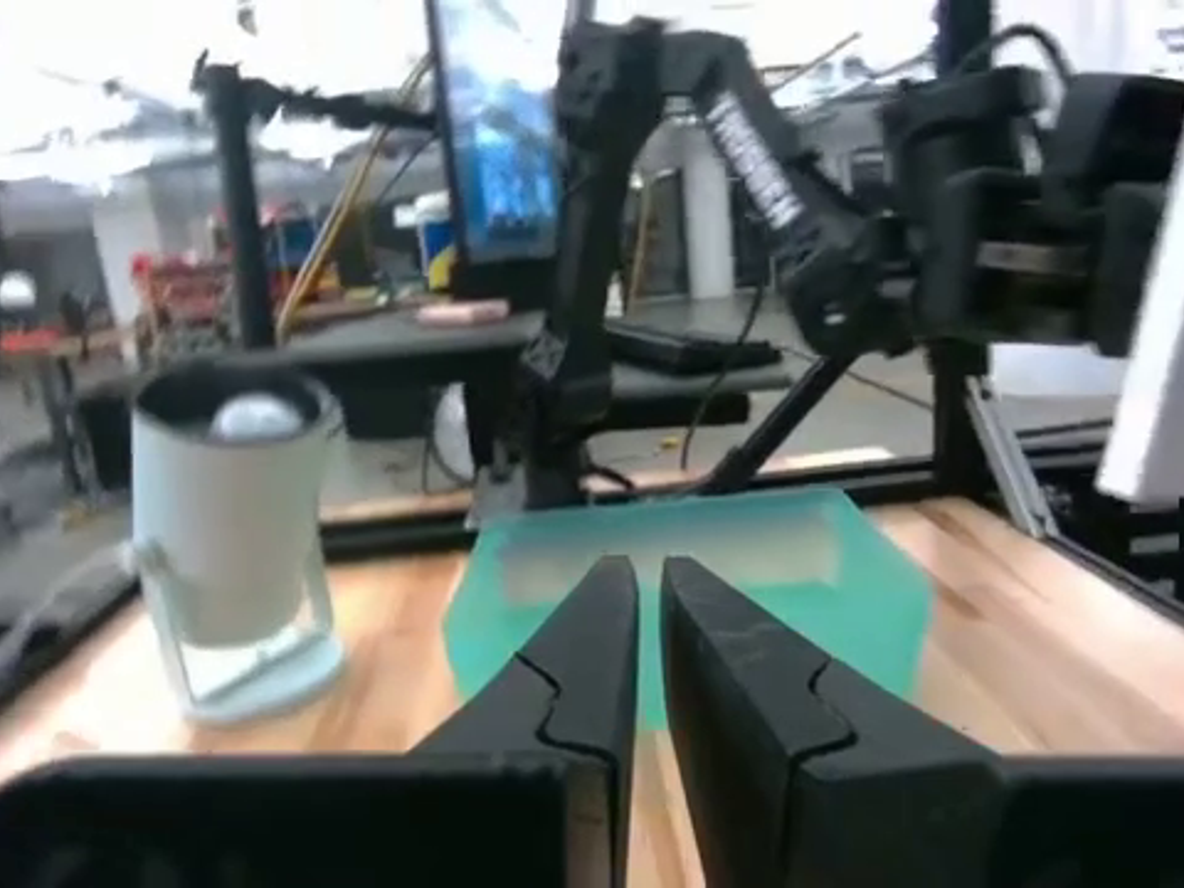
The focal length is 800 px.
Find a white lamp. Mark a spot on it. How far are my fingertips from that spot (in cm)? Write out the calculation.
Where the fingertips would meet: pixel (649, 594), depth: about 11.0 cm
White lamp: pixel (235, 556), depth: about 53.9 cm
Forward = object depth - fingertip depth = 53.9 - 11.0 = 42.9 cm
Right of the fingertips: about -24.0 cm
Down from the fingertips: about 4.9 cm
Total distance = sqrt(forward^2 + right^2 + down^2) = sqrt(42.9^2 + (-24.0)^2 + 4.9^2) = 49.4 cm
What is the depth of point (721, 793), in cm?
7.6
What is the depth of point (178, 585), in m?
0.545
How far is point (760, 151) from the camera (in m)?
0.480
